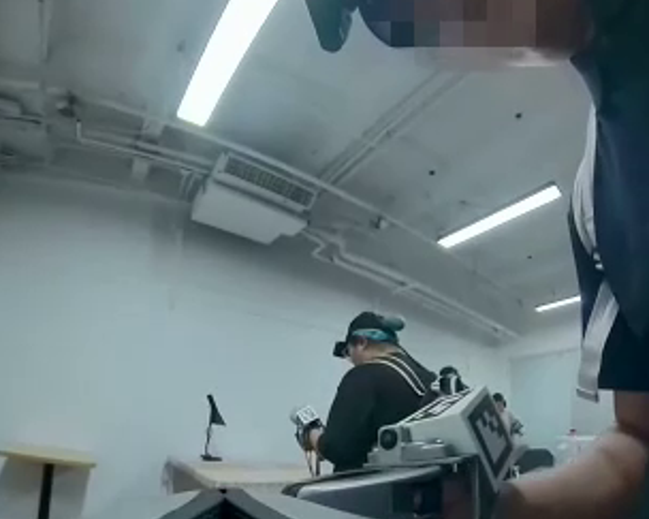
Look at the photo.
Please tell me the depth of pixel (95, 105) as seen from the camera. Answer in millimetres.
It's 1949 millimetres away.
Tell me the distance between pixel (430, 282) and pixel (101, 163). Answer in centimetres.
It's about 422.6 centimetres.
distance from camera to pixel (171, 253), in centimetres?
Depth: 274.2 centimetres.
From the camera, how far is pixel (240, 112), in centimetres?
The camera is 250.2 centimetres from pixel (240, 112).
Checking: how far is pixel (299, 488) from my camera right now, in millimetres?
Pixel (299, 488) sits about 156 millimetres away.
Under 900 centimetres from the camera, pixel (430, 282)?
Yes.
